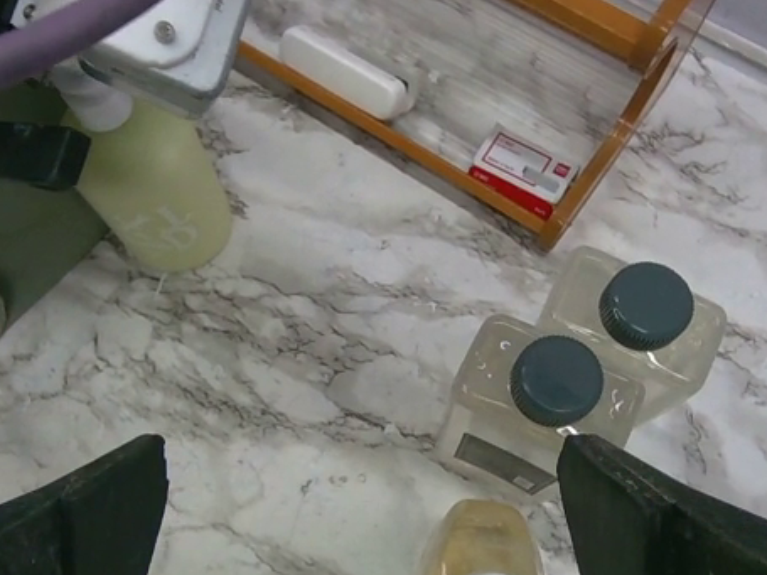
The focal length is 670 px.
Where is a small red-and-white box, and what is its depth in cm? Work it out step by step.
Position in the image: (513, 166)
Opposite edges: (480, 146), (562, 194)
Size in the image = √((562 − 480)² + (194 − 146)²) = 95 px
True size ≈ 6.7 cm
Depth = focal length × true size / size in the image = 670 × 6.7 / 95 = 47.3 cm
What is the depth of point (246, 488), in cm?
42.6
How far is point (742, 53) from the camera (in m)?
0.525
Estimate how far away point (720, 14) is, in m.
0.526
